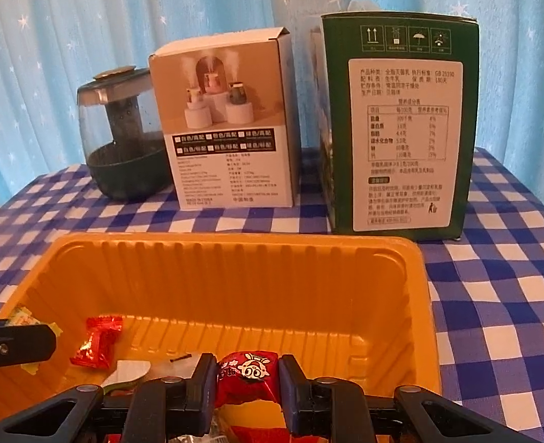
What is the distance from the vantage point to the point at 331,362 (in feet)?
0.773

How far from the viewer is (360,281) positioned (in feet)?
0.773

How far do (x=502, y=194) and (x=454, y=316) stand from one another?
0.232 meters

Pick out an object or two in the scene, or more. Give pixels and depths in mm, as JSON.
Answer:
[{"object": "blue star-patterned curtain", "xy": [95, 20], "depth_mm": 666}, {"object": "red snack packet", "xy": [248, 375], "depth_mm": 128}, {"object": "red candy", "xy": [97, 343], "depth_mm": 242}, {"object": "orange plastic tray", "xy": [228, 241], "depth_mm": 246}]

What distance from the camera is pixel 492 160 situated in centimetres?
50.3

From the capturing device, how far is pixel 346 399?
8.1 cm

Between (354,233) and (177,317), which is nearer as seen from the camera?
(177,317)

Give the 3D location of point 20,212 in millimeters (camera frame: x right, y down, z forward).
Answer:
(-387, -26, 503)

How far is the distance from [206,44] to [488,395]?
37.7 centimetres

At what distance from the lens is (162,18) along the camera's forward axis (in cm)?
61.4

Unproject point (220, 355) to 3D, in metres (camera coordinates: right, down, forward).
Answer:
(-0.035, 0.091, 0.248)

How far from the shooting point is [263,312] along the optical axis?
0.259m

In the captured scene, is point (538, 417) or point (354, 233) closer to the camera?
point (538, 417)

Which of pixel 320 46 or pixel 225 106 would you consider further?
pixel 225 106

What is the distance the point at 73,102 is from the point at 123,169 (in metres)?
0.527

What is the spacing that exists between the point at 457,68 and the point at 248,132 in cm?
21.1

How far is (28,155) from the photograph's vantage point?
0.971 m

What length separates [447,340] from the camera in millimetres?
241
